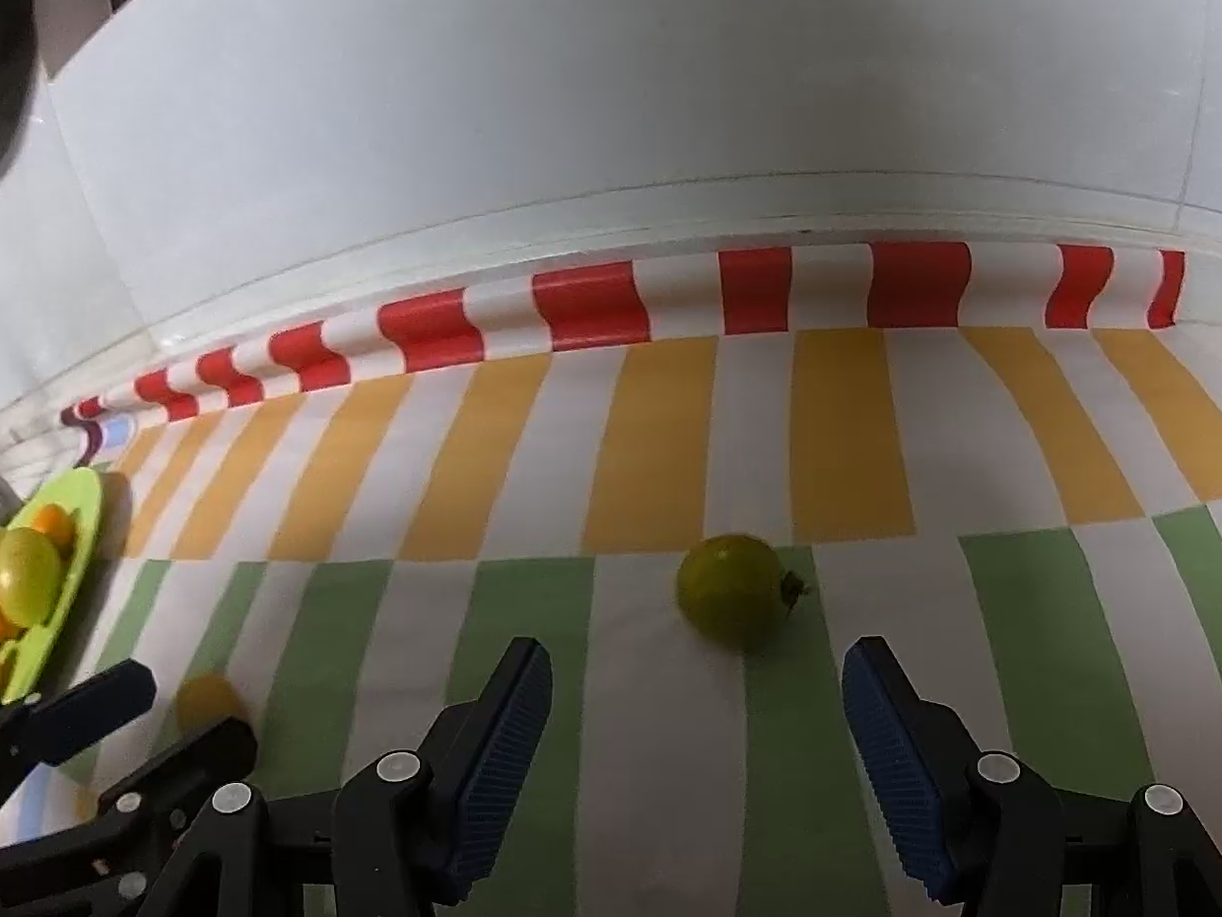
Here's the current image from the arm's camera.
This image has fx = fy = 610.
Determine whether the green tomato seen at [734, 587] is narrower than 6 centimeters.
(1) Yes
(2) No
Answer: (1)
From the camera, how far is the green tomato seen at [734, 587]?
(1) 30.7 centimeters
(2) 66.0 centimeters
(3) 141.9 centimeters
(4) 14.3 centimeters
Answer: (4)
